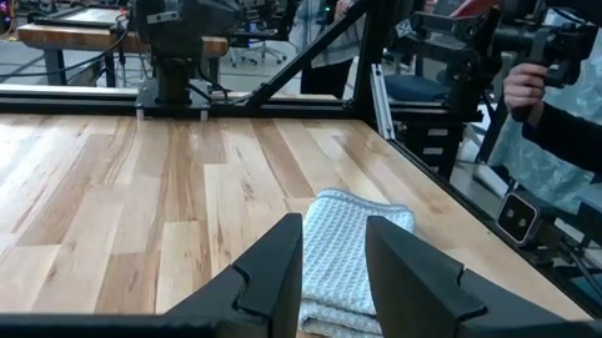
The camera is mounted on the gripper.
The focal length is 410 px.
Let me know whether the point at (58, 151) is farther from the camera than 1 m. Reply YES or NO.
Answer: NO
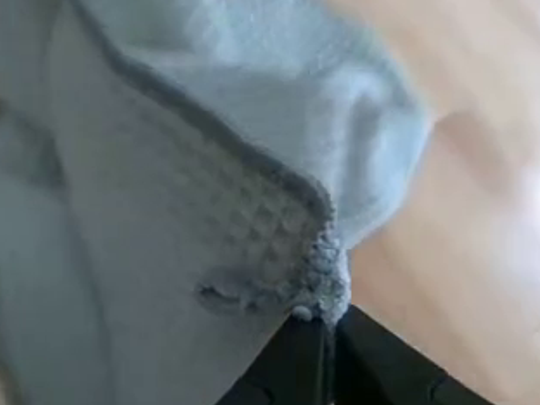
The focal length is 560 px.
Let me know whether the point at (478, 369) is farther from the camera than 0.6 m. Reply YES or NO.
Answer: NO
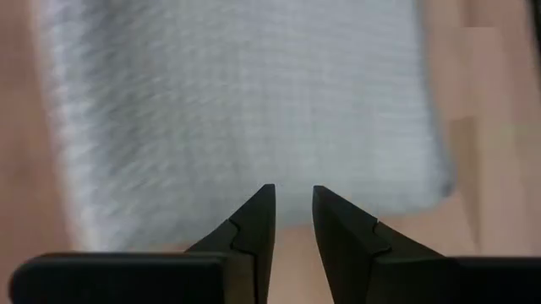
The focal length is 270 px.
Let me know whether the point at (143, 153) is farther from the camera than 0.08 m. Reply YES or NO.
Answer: YES
